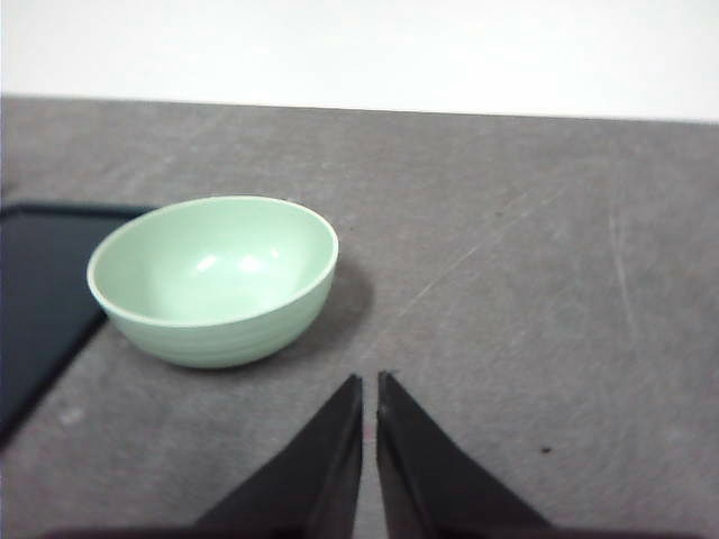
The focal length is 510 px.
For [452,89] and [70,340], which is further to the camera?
[452,89]

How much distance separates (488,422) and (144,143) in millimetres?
504

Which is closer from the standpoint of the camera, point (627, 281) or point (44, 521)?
point (44, 521)

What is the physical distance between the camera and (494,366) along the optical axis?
29.4 cm

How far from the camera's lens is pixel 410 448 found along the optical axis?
8.7 cm

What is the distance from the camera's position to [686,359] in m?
0.300

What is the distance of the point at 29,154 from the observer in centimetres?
55.2

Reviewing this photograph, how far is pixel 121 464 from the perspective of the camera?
23.9 centimetres

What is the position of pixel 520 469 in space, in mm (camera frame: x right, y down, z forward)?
(71, 94, 238)

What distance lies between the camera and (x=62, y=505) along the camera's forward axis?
0.221 meters

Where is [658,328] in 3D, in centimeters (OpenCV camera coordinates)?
(18.3, 3.8, 32.3)

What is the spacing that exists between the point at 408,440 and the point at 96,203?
454mm

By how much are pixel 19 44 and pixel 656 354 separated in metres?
0.834

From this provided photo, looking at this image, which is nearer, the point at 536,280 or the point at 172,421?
the point at 172,421

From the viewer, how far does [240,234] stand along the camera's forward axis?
1.175 feet

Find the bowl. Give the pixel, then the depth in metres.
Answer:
[215, 279], 0.359 metres

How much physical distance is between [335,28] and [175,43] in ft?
0.702

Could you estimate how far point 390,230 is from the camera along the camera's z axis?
0.424m
